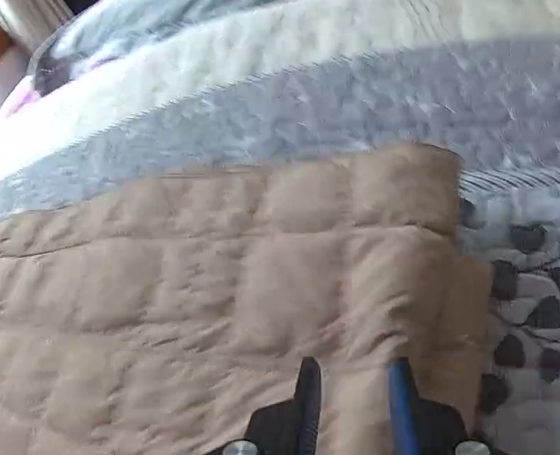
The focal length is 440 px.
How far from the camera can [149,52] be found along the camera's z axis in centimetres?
57.3

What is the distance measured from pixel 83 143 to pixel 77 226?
0.677ft

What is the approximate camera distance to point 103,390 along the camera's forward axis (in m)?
0.20

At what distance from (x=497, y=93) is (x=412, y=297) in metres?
0.20

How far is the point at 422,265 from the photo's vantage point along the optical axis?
167mm

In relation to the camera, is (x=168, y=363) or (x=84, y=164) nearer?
(x=168, y=363)

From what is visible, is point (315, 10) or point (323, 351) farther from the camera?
point (315, 10)

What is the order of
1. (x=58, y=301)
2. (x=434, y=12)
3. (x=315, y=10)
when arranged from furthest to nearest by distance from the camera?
(x=315, y=10), (x=434, y=12), (x=58, y=301)

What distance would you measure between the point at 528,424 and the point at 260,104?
30.7cm

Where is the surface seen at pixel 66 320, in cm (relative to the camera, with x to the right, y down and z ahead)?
(-13.8, 5.4, 24.8)

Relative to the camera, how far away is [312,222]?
0.21 m

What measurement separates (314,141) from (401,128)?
2.44 inches

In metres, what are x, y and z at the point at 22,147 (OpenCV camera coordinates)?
(-0.402, -0.129, 0.579)

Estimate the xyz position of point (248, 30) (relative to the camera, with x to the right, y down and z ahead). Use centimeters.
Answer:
(-4.4, -23.6, 48.4)

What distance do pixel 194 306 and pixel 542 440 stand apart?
176 millimetres

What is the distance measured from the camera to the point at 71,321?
0.24m

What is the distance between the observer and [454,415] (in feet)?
0.28

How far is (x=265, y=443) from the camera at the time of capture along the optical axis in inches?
3.22

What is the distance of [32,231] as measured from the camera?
0.34 m

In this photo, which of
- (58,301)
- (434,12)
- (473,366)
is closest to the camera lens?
(473,366)

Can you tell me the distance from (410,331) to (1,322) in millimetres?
296

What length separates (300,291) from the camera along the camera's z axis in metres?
0.19

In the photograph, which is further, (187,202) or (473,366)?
(187,202)
